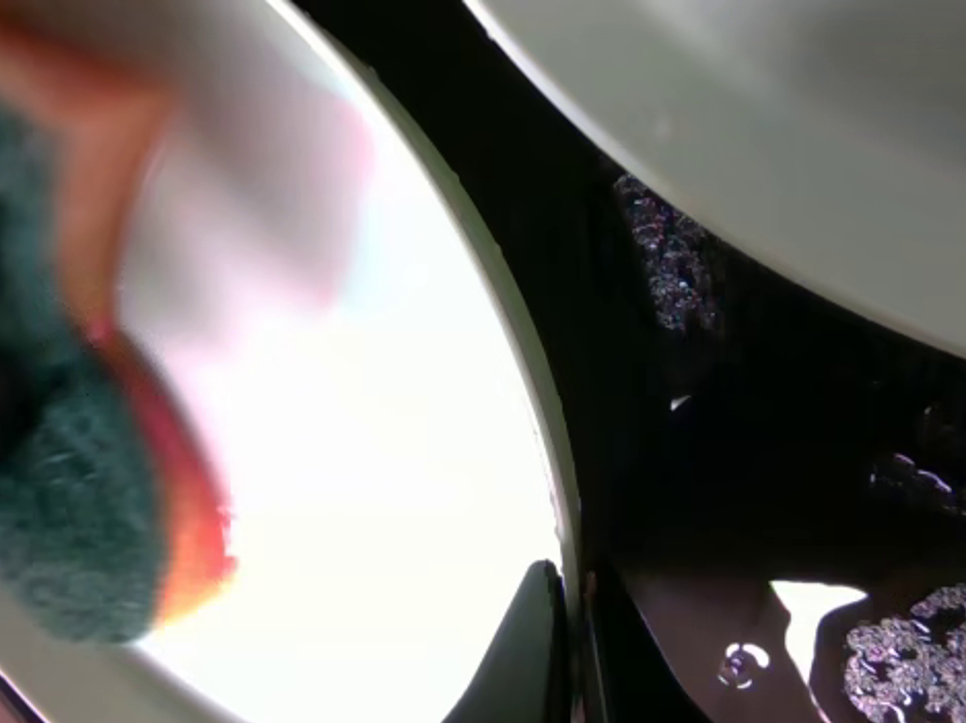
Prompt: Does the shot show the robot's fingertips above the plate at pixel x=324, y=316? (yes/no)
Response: no

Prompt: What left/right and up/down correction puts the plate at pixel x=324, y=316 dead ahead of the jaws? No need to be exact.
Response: 4 cm to the left and 3 cm up

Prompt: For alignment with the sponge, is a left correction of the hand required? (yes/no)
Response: yes

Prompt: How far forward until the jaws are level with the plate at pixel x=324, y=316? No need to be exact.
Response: 3 cm

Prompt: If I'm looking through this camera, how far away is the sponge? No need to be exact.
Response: 14 cm

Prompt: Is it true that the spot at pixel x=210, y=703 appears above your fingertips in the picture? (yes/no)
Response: no

